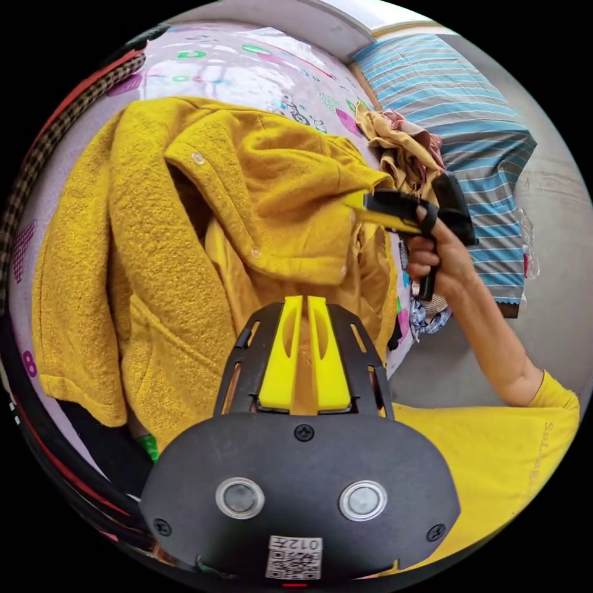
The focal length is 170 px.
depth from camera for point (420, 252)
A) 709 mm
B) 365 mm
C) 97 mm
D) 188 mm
D
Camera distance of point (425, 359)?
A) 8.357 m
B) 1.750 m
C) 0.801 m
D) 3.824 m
B
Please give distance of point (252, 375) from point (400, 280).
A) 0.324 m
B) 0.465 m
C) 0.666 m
C
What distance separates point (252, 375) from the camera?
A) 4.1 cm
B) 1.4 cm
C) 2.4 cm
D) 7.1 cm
D
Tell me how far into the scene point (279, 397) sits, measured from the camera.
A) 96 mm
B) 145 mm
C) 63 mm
C
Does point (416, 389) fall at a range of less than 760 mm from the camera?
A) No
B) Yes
A
